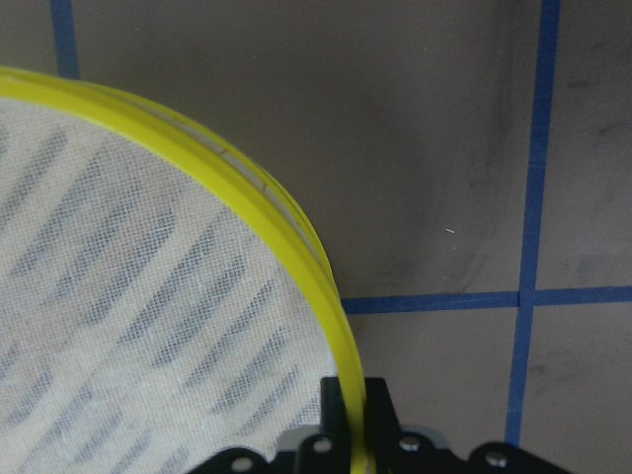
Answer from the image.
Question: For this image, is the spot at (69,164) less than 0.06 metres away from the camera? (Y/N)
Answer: N

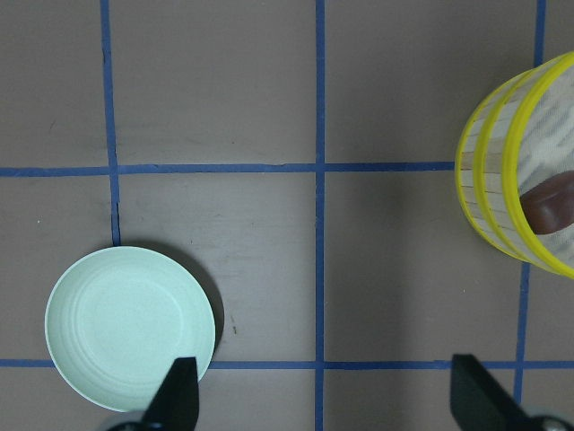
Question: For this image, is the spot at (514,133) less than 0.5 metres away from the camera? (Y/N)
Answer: Y

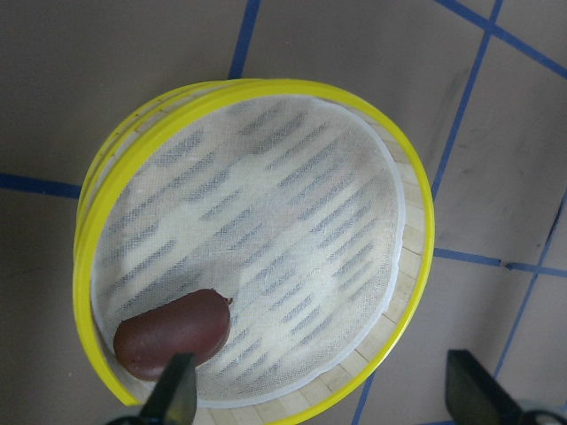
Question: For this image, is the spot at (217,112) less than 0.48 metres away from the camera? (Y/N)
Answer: Y

